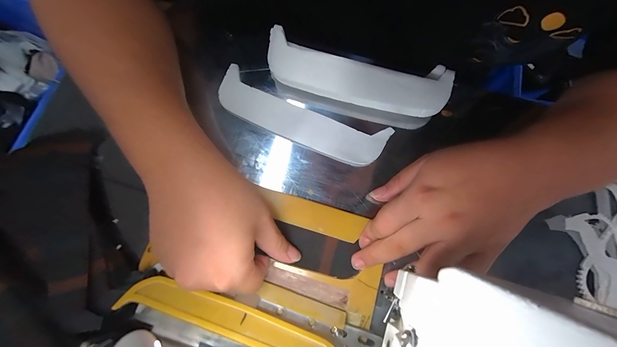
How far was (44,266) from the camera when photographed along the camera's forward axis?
23.5 centimetres

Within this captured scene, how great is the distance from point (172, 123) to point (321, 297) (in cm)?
21.5

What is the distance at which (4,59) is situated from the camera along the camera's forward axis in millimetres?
524

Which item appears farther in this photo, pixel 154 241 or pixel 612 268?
pixel 612 268

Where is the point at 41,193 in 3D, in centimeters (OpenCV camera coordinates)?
(-25.8, 1.9, 25.1)

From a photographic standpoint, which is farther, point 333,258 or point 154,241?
point 333,258

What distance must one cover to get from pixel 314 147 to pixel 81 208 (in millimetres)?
243

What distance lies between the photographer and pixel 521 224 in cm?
20.7

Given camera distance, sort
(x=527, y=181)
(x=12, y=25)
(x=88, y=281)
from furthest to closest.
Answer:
(x=12, y=25)
(x=88, y=281)
(x=527, y=181)

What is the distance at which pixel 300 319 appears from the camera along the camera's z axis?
0.774ft

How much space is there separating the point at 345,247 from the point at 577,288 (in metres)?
0.23

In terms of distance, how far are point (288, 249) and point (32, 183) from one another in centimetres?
25.4

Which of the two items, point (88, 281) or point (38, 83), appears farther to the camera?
point (38, 83)

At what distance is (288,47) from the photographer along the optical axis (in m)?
0.28

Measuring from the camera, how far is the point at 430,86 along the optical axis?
0.898 ft

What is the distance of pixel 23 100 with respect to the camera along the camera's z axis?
0.55 m

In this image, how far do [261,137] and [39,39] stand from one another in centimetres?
65.9

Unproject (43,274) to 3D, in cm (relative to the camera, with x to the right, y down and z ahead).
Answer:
(-23.7, 9.0, 23.3)

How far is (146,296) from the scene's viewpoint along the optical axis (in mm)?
217

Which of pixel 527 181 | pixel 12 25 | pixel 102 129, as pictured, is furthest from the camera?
pixel 12 25

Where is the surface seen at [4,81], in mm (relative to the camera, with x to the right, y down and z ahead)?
(-607, -183, 520)

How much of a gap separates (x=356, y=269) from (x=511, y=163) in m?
0.16

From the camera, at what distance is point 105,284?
0.23 m
